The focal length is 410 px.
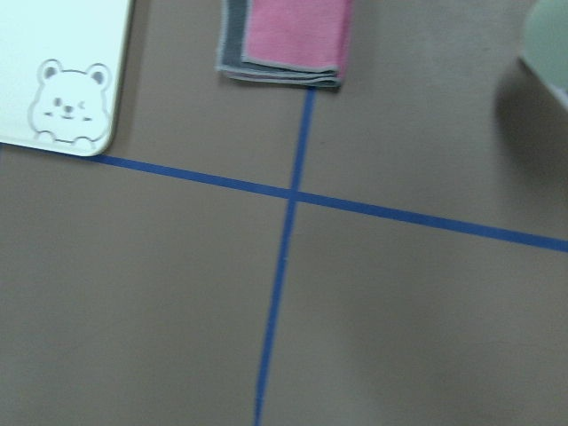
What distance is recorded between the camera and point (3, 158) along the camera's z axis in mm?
521

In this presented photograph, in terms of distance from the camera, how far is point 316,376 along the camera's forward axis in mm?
405

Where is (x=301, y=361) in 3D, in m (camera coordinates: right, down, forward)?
(0.017, 0.151, 0.411)

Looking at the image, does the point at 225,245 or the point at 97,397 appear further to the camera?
the point at 97,397

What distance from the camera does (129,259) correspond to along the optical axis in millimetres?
464

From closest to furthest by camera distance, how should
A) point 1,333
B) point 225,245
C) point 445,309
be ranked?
point 445,309
point 225,245
point 1,333

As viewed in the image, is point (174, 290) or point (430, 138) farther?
point (174, 290)

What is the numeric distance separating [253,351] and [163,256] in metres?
0.14

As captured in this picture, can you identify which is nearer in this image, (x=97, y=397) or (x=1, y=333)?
(x=97, y=397)

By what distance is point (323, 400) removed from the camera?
1.318 ft

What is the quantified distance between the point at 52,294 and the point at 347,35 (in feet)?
1.46

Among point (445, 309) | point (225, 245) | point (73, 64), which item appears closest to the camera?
point (445, 309)

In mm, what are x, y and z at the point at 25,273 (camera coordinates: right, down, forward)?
(-321, 77, 507)

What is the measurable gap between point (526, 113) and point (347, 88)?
0.525 ft

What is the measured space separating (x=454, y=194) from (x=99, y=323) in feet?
1.34

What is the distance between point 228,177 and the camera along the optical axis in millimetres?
434

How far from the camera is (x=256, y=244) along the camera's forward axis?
16.47 inches

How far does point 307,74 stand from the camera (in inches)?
15.77

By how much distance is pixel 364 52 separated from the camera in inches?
15.65

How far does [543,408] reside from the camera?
1.126 ft

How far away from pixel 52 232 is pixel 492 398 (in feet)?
1.65

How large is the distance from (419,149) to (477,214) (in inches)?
3.06

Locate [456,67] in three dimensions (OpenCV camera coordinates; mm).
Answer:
(157, -131, 373)
